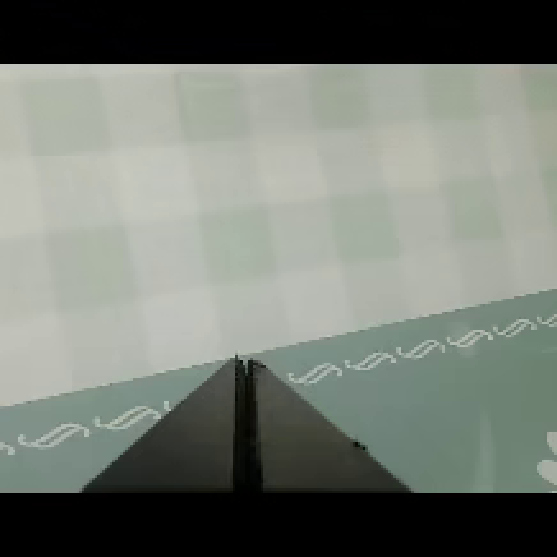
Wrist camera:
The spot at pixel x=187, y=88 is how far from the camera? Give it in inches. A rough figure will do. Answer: Roughly 13 in
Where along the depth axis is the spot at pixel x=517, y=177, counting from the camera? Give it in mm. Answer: Roughly 406 mm
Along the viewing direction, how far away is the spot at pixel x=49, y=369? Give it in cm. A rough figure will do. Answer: Roughly 29 cm
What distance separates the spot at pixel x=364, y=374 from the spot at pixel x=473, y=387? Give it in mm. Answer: Roughly 76 mm
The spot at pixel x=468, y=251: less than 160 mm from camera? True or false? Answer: False
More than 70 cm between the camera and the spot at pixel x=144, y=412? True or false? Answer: False
